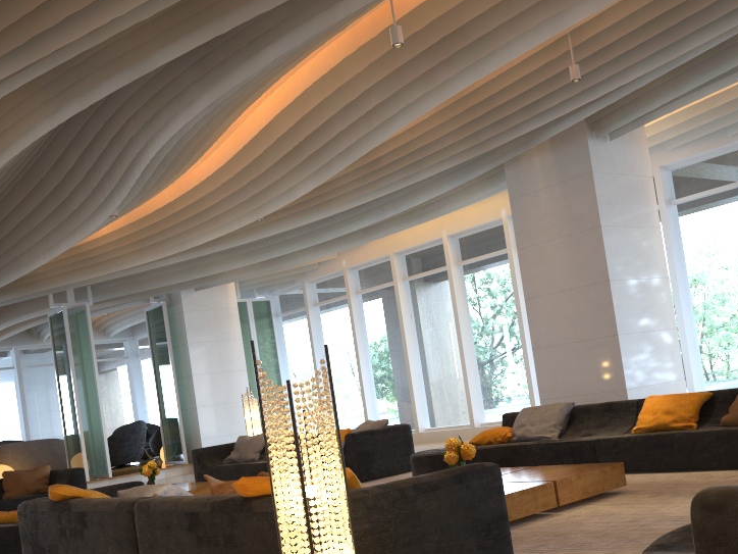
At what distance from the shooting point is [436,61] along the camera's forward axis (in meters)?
7.85

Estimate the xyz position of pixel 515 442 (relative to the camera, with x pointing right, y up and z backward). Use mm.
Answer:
(1430, -1612, -8715)

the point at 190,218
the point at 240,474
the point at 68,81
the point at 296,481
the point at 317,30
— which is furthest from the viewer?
the point at 190,218

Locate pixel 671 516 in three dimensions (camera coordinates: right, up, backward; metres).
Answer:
(1.76, -1.39, -5.15)

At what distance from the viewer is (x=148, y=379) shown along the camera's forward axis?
24435 millimetres

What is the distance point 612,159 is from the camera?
10719 millimetres

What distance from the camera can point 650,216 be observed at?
11.0 metres

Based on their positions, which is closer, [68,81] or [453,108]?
[68,81]

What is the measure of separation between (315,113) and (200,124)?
133cm

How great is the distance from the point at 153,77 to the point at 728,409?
5558 mm

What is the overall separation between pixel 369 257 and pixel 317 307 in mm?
2180

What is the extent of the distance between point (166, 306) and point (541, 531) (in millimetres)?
13732

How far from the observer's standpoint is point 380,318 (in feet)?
56.5

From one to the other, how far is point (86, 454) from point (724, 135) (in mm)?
11634

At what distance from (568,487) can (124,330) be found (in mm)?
20049

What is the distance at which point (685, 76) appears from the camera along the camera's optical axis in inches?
358

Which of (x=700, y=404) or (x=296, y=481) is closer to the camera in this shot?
(x=296, y=481)

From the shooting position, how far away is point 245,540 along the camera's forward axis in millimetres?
3960

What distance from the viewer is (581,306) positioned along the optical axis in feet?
34.6

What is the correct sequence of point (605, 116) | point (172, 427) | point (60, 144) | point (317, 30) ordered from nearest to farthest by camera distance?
point (317, 30)
point (60, 144)
point (605, 116)
point (172, 427)

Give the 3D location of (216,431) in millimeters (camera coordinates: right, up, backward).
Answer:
(-2977, -3003, -17464)

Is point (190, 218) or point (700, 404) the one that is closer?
point (700, 404)

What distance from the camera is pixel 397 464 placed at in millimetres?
10385
